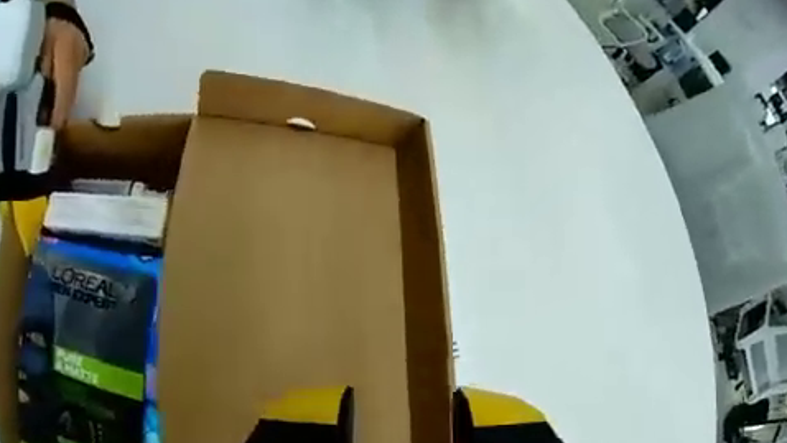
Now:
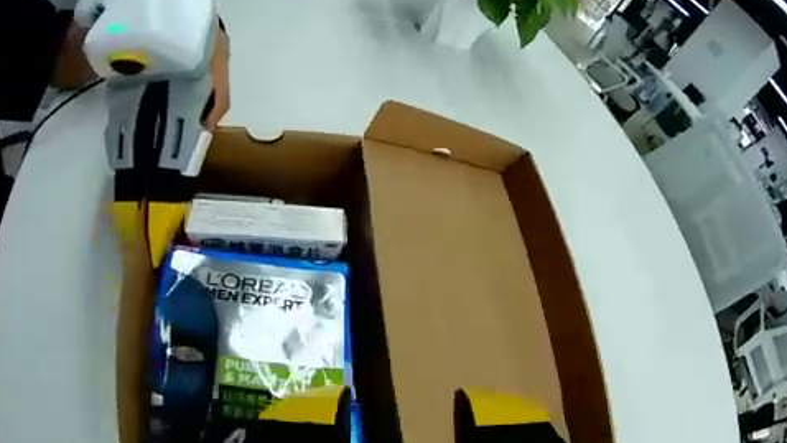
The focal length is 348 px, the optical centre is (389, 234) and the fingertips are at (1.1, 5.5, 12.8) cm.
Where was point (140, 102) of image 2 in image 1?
[4, 112]
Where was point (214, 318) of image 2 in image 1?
[53, 310]
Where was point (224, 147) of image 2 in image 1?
[82, 136]
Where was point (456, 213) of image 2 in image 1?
[317, 196]
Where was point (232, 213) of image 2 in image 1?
[76, 207]
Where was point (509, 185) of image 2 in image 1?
[400, 160]
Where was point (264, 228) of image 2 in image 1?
[99, 221]
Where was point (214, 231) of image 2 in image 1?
[63, 225]
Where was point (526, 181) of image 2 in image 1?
[416, 156]
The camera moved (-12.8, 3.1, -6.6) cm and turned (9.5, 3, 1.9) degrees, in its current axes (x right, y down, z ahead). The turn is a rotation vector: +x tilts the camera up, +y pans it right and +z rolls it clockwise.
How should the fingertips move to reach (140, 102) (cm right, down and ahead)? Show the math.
Match in image 1: (4, 112)
Lens distortion: too large to triangulate
Depth by eye ≈ 18.1 cm
Right of the camera ≈ -17.1 cm
Down from the camera ≈ -9.1 cm
From the fingertips = (right, down, depth) − fingertips = (-17.1, -9.1, 18.1) − (1.1, 5.5, 12.8) = (-18.2, -14.6, 5.3) cm
Between the fingers? no
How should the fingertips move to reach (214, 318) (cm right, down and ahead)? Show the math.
Match in image 1: (53, 310)
Lens distortion: too large to triangulate
Depth by eye ≈ 19.4 cm
Right of the camera ≈ -10.9 cm
Down from the camera ≈ 5.3 cm
From the fingertips = (right, down, depth) − fingertips = (-10.9, 5.3, 19.4) − (1.1, 5.5, 12.8) = (-12.0, -0.2, 6.6) cm
Between the fingers? no
